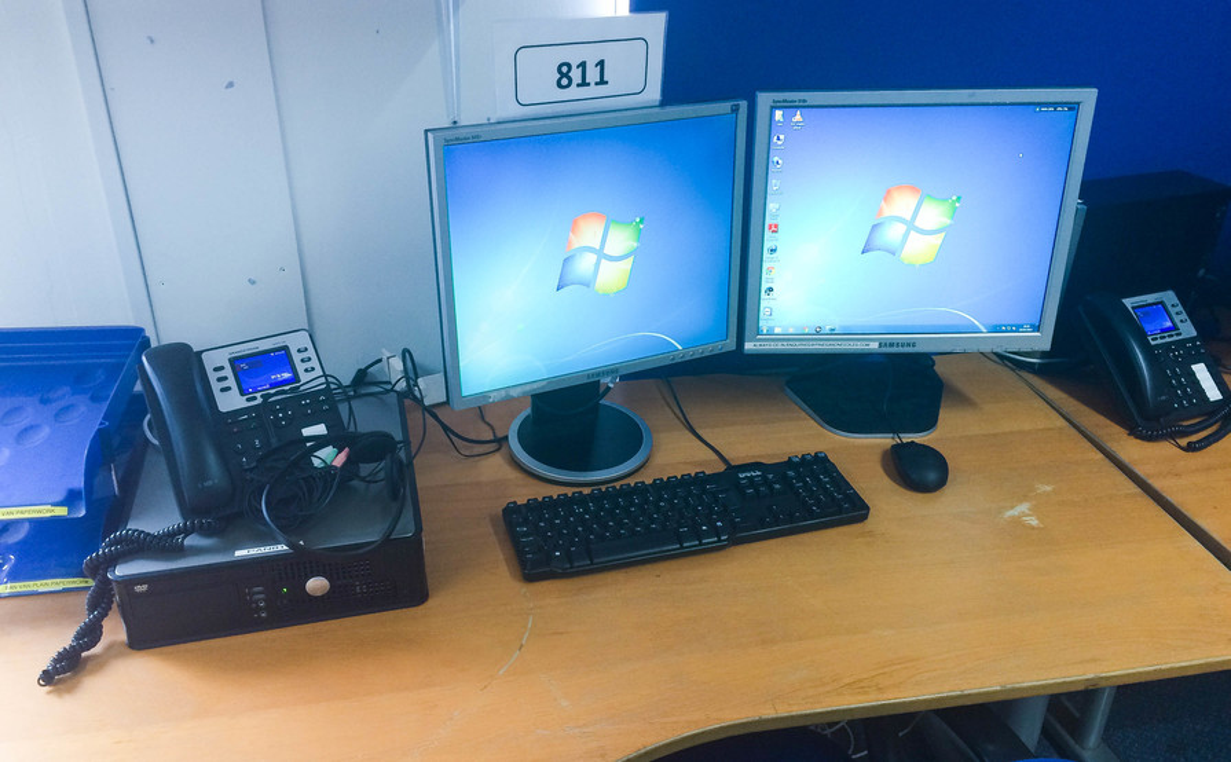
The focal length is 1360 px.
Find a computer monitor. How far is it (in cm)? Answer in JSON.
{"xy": [583, 268], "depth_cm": 158.1}
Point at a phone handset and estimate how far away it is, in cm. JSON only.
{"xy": [186, 431], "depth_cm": 141.5}
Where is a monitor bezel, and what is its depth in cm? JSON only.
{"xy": [909, 339], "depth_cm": 174.7}
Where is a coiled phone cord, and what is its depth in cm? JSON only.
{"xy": [107, 590], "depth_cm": 138.9}
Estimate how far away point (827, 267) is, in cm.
171.1
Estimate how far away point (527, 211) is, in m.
1.522
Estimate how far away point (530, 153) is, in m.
1.495
